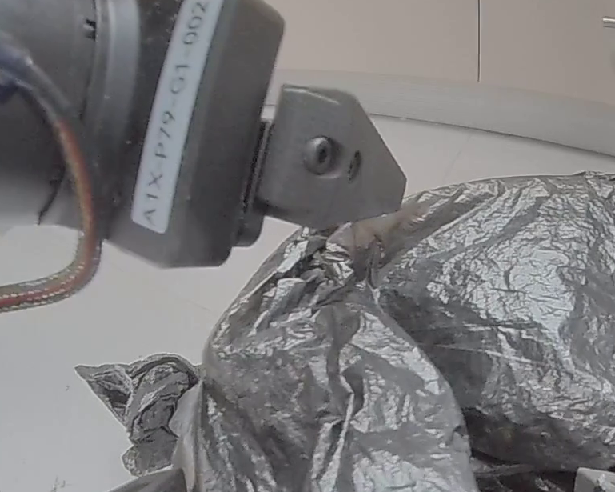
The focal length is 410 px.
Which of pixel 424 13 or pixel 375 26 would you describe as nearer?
pixel 424 13

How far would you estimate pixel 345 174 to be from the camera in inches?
3.35

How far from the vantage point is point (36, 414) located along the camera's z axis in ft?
1.441

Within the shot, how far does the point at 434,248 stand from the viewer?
14.7 centimetres

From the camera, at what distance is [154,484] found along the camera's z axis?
0.082m

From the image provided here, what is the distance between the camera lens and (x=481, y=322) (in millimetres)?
122

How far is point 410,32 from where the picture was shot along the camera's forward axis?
0.529 meters

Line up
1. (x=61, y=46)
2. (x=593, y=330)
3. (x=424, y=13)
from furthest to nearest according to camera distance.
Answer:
(x=424, y=13) → (x=593, y=330) → (x=61, y=46)

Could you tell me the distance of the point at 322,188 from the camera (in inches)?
3.28

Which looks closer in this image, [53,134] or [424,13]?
[53,134]

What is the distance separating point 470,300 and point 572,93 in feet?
1.572

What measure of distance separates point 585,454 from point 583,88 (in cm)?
50.9

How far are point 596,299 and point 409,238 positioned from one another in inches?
2.76

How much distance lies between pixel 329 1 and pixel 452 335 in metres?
0.588

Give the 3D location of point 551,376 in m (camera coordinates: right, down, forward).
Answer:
(0.070, 0.037, 0.103)

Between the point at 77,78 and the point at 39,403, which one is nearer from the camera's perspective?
the point at 77,78

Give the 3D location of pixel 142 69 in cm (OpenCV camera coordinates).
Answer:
(-3.2, -3.4, 7.5)

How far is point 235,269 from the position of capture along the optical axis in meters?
0.537

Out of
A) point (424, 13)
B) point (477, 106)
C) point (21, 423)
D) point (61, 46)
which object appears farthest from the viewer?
point (477, 106)

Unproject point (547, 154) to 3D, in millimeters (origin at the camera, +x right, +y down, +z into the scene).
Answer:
(356, -143, 552)

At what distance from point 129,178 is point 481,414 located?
109mm

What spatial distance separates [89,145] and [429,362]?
9.1 cm

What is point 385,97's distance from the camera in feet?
2.285
